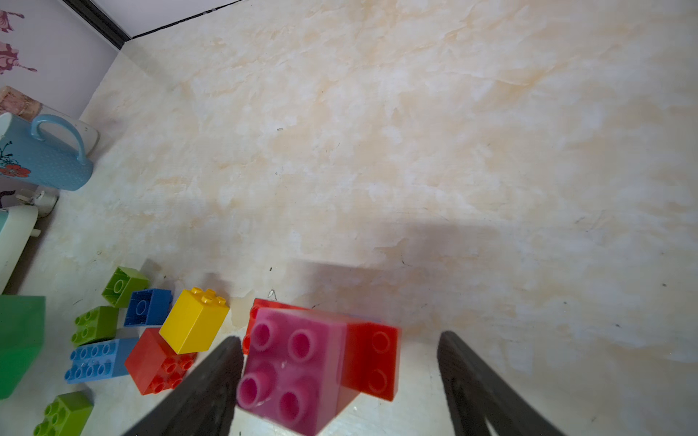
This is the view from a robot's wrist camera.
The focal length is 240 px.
If the end effector wanted to touch the red brick near (373, 362), how should it shift along each of its own axes in cm? Return JSON. Use signs: + is right and down and forward.
=> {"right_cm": 1.6, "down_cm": 3.3, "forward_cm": 1.6}
how far the pink brick near (291, 362) from gripper fingers
Use cm. Return JSON.
=> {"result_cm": 2.1}
